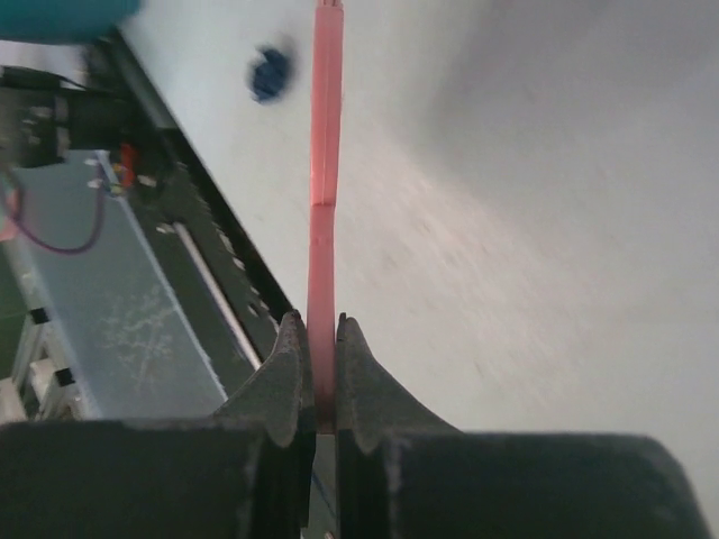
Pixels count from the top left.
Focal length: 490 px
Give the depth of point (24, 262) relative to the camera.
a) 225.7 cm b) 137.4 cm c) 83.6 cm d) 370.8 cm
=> c
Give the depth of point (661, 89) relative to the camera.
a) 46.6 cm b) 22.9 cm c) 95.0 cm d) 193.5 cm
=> b
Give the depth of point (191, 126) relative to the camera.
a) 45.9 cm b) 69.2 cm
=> a
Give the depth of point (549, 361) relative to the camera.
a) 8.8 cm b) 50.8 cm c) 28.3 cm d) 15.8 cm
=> c
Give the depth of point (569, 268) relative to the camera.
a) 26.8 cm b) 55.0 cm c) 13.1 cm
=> a
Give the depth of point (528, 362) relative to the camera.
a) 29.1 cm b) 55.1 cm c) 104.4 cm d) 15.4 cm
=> a
